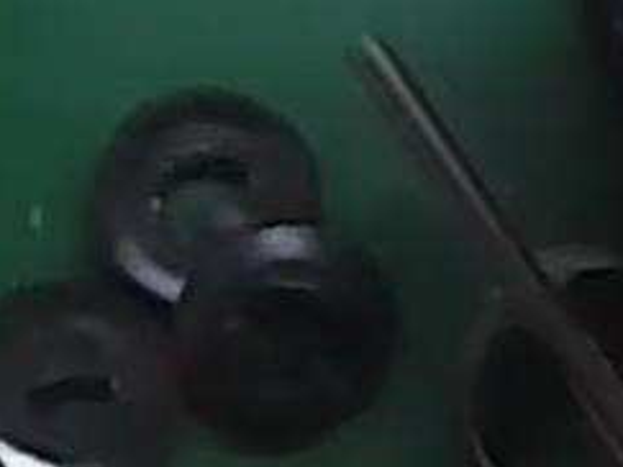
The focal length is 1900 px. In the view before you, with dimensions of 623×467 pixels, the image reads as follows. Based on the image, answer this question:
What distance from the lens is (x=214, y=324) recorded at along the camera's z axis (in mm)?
511

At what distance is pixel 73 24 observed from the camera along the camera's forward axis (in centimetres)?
52.8

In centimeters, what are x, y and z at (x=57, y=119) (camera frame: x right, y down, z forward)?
(-7.0, -3.2, 53.0)

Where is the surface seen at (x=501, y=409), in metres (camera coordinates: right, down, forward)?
(0.049, 0.045, 0.488)

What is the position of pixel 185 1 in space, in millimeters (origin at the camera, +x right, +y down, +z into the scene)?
(-35, -64, 527)

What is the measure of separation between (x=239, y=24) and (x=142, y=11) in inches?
1.07

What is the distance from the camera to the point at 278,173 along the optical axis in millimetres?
510

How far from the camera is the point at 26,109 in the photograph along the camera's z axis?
0.53 metres

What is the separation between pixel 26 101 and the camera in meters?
0.53

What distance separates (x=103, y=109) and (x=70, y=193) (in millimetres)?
26

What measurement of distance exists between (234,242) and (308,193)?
0.081ft

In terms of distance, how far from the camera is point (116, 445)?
0.52 m

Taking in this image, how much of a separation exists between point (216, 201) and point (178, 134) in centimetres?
2.7

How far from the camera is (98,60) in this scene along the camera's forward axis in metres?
0.53

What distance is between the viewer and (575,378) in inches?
18.39

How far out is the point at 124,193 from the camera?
20.10 inches
